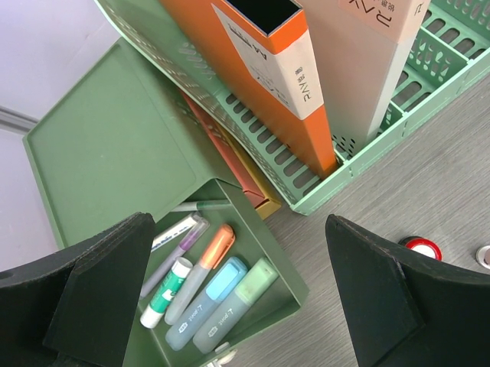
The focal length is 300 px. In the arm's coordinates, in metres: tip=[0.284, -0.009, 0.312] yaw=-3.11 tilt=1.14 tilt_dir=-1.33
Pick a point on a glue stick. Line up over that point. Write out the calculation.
Glue stick: at (170, 290)
Where the gripper would land: (328, 240)
Offset right in the picture ≈ -0.140 m
Offset up in the picture ≈ -0.054 m
Picture right, in the arm's axes = (cos(yaw), sin(yaw)) = (cos(-3.11), sin(-3.11)) = (-1.000, -0.032)
Picture up, in the arm's axes = (-sin(yaw), cos(yaw)) = (0.032, -1.000)
Move = offset right · picture right + offset up · picture up = -0.140 · (-1.000, -0.032) + (-0.054) · (0.032, -1.000) = (0.138, 0.058) m
Goal = tip + move = (0.284, -0.009) + (0.138, 0.058) = (0.422, 0.049) m
Distance to move = √(0.138² + 0.058²) = 0.150 m
Lined up to begin with (within 0.02 m)? 0.150 ≥ 0.02, so no
